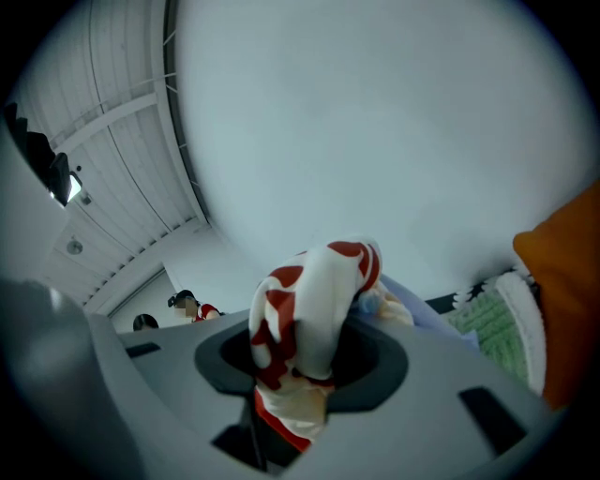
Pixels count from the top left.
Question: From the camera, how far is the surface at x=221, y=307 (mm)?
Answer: Approx. 1434 mm.

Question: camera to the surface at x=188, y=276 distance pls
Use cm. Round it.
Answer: Approx. 149 cm.

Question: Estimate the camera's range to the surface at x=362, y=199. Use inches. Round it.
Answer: Approx. 11 in.

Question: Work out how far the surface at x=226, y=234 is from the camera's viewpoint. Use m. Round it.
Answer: Approx. 1.64 m.

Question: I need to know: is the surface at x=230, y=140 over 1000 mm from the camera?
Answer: No.

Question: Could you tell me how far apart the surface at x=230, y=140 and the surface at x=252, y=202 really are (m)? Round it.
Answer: Approx. 0.31 m.

